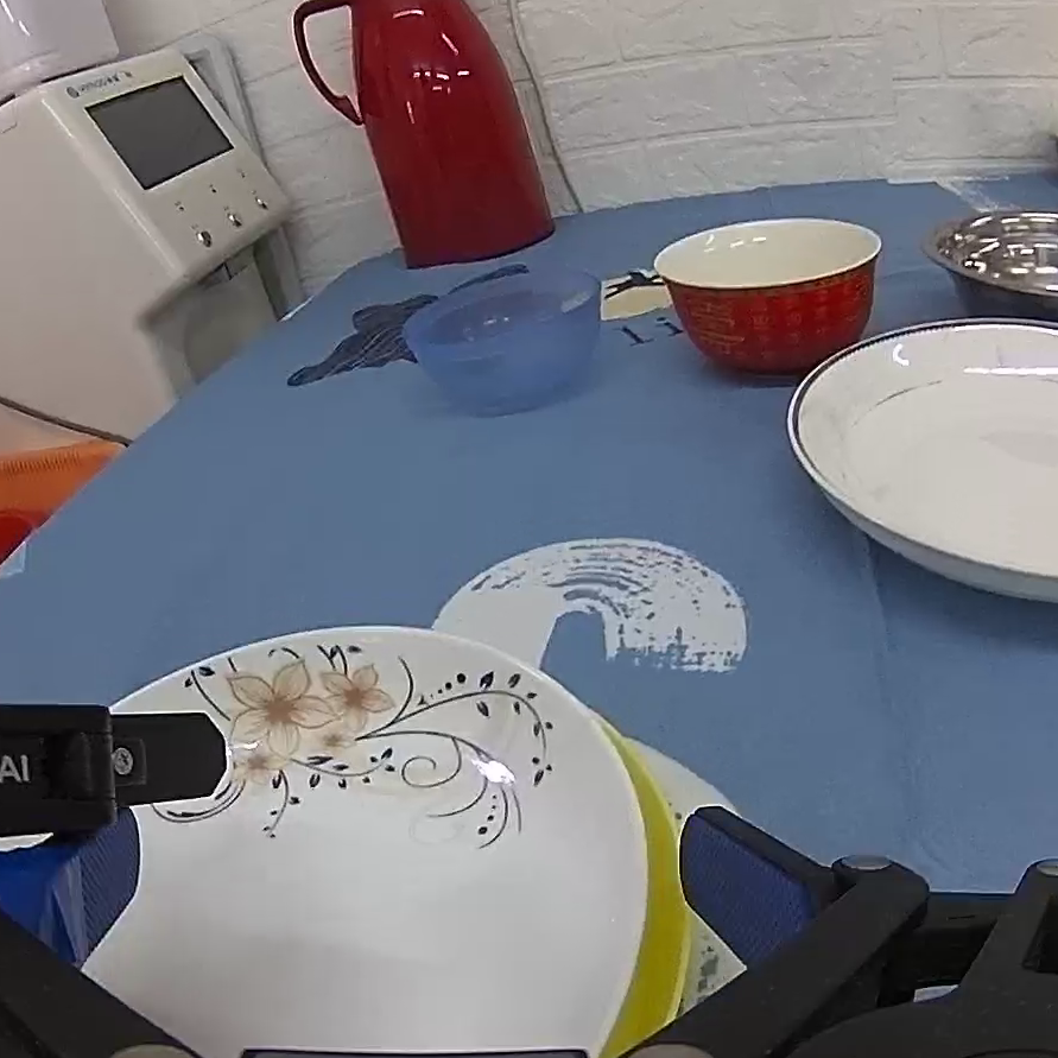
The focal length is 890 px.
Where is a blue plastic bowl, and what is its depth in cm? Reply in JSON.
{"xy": [514, 342], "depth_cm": 38.9}
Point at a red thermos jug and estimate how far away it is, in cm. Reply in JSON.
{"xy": [442, 116], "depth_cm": 66.3}
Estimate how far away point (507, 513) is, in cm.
34.6
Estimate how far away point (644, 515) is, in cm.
31.7
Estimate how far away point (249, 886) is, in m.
0.215
